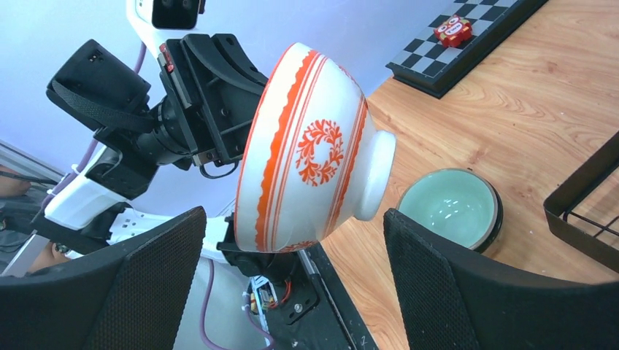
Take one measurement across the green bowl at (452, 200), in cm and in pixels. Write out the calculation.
True size ≈ 11.7 cm
Opposite edges: (417, 181), (499, 230)
Apparent size = √((499 − 417)² + (230 − 181)²) = 96 px
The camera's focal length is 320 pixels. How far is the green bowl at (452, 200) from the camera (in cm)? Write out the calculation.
Distance from the camera = focal length × true size / apparent size = 320 × 11.7 / 96 = 39.0 cm
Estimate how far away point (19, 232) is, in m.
1.027
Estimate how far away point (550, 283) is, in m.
0.062
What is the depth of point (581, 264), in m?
0.325
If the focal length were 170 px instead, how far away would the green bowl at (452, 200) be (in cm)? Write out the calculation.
Distance from the camera = focal length × true size / apparent size = 170 × 11.7 / 96 = 20.7 cm
